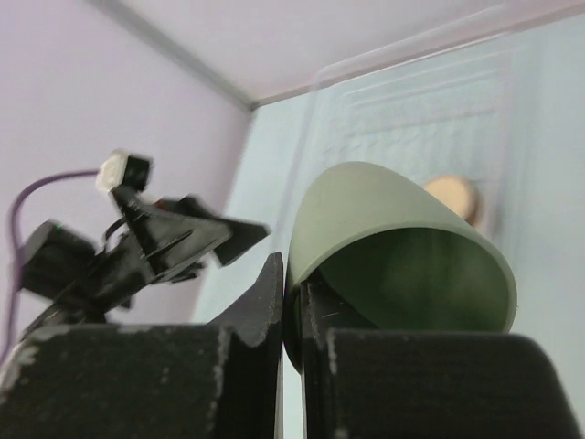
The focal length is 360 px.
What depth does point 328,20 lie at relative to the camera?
2.105 ft

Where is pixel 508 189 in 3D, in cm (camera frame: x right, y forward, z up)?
(27.7, 46.3, 4.2)

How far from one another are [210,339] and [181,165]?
905 mm

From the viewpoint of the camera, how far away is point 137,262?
0.33 metres

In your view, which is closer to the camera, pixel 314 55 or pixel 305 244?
pixel 305 244

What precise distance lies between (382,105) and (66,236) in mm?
543

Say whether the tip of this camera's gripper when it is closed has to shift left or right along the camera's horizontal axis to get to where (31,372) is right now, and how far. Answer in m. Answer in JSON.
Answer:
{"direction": "left", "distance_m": 0.023}

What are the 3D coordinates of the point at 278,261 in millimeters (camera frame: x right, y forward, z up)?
(-7, 135, -15)

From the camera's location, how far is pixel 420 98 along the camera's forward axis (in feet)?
1.98

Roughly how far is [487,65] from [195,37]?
0.60 metres

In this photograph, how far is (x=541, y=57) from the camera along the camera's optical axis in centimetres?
48.9

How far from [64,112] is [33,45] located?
12.5 cm

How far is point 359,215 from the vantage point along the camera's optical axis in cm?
11.6

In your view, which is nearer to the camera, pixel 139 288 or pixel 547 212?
pixel 139 288

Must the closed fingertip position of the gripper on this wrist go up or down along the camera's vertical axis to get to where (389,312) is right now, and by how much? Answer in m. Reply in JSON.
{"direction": "down", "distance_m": 0.025}

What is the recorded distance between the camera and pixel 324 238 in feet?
0.37

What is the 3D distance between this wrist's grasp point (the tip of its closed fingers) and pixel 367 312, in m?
0.04

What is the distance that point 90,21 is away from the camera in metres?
0.72

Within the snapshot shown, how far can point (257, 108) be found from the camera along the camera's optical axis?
98.0 centimetres

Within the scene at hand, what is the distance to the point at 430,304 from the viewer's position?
6.14 inches

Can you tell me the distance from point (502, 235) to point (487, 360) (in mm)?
484

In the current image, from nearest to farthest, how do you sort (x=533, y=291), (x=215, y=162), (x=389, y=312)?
(x=389, y=312), (x=533, y=291), (x=215, y=162)

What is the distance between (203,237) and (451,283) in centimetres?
22.9

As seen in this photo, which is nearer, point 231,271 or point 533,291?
point 533,291

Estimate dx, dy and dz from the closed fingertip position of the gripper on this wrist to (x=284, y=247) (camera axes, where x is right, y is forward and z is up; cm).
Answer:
(-2.2, 56.0, -3.4)

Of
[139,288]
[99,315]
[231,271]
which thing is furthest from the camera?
[231,271]

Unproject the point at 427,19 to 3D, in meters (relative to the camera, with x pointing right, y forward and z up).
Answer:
(0.215, 0.583, 0.333)
